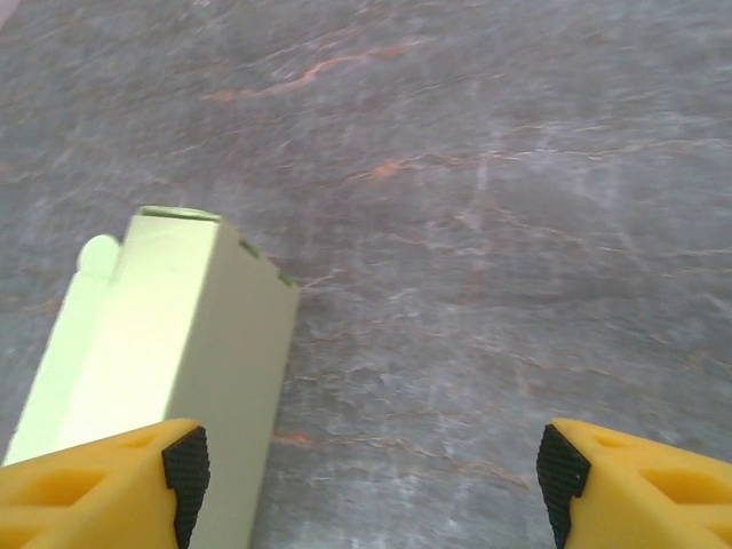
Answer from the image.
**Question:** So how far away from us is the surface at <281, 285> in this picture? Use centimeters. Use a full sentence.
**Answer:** The surface at <281, 285> appears at a camera distance of 24.4 cm.

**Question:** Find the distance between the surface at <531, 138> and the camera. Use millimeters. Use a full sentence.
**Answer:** The camera is separated from the surface at <531, 138> by 262 mm.

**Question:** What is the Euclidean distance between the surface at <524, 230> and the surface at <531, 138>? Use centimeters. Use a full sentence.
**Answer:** The direct distance between the surface at <524, 230> and the surface at <531, 138> works out to 5.9 cm.

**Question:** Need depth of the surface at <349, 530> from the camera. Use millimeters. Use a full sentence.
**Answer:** The surface at <349, 530> has a depth from the camera of 217 mm.

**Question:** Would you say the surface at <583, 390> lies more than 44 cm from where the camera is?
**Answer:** nope

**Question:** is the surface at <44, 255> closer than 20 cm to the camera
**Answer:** nope

